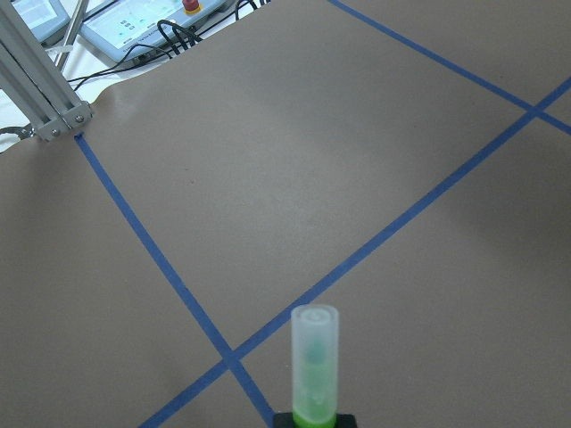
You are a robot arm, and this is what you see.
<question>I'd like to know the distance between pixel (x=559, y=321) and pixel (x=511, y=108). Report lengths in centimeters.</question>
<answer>23.5cm or so.</answer>
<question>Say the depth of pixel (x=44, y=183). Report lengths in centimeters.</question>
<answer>Pixel (x=44, y=183) sits about 48.8cm away.</answer>
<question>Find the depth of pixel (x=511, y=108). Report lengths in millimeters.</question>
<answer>444mm, roughly.</answer>
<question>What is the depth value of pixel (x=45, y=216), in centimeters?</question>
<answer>About 46.1cm from the camera.</answer>
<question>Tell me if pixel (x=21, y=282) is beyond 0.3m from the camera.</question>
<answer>Yes.</answer>
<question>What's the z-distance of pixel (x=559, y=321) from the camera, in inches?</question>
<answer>I'd say 12.7in.</answer>
